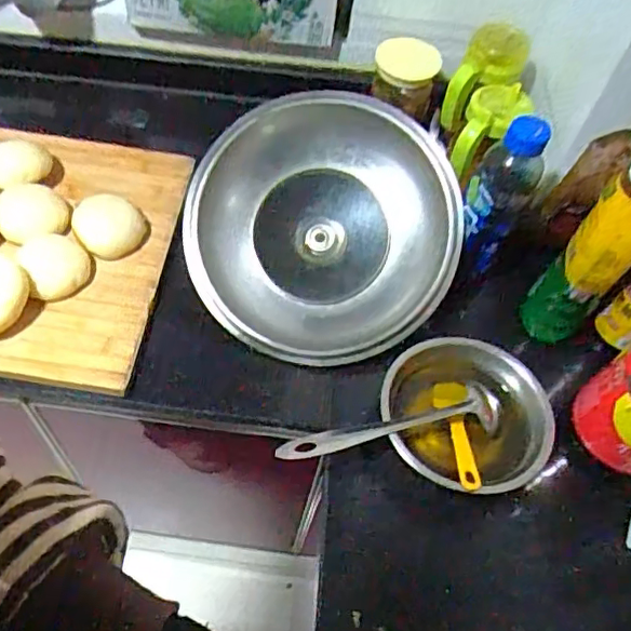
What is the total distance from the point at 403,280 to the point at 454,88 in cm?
26.2

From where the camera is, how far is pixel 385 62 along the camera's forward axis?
33.48 inches

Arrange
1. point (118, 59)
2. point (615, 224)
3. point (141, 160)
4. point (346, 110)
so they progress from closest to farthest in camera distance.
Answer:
point (615, 224), point (346, 110), point (141, 160), point (118, 59)

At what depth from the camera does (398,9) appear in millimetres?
842

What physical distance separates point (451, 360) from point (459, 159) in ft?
0.747

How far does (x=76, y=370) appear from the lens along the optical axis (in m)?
0.635

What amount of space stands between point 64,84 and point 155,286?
0.422 meters

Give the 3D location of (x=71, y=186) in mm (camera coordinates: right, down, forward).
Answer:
(-303, -158, 767)

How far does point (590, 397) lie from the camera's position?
0.633 metres

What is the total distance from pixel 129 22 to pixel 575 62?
2.398 ft

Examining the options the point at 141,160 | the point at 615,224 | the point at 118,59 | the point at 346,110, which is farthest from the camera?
the point at 118,59

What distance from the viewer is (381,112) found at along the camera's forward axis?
720mm

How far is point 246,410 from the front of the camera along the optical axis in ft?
2.136

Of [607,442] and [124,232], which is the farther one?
[124,232]

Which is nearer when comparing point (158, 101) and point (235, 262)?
point (235, 262)

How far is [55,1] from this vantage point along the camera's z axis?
2.666 ft

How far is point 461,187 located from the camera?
724 mm

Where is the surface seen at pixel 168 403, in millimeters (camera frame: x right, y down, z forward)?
(-158, 95, 647)

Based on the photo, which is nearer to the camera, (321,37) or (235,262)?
(235,262)

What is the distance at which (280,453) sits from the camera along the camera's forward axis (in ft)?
1.818

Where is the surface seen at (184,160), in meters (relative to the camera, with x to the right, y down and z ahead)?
(-0.170, -0.196, 0.811)

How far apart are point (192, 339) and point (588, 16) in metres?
0.806

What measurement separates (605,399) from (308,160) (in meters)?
0.404
